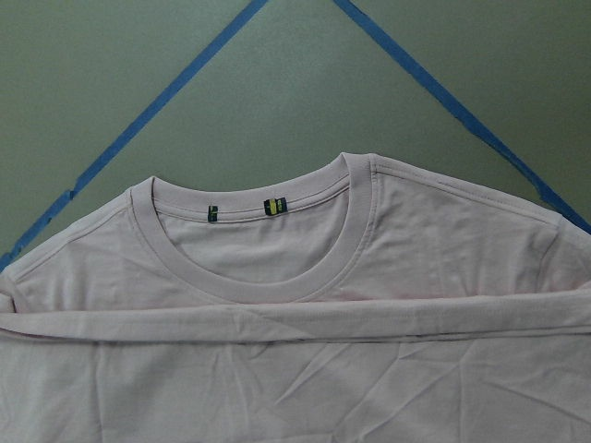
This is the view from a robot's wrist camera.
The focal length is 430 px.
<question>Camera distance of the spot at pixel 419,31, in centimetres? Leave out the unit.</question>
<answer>31.7</answer>
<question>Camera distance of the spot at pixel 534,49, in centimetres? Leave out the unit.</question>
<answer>30.1</answer>
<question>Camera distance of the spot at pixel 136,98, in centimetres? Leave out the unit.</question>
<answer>35.4</answer>
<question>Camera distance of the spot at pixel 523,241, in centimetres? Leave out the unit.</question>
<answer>29.4</answer>
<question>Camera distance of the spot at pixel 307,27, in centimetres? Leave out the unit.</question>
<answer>33.3</answer>
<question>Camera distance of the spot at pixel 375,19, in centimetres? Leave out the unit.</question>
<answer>32.3</answer>
